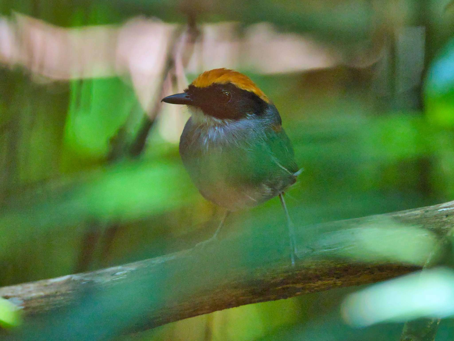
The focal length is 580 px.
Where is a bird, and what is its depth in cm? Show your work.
Position in the image: (234, 144)
Endpoints: (202, 73), (292, 264)
Span in pixels = sqrt((292 - 202)^2 + (264 - 73)^2) = 211 px
True span ≈ 9.0 cm
Distance = focal length * true span / span in pixels = 580 * 9.0 / 211 = 24.7 cm
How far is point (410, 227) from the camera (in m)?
0.23
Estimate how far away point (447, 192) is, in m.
0.25
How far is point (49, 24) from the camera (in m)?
0.29
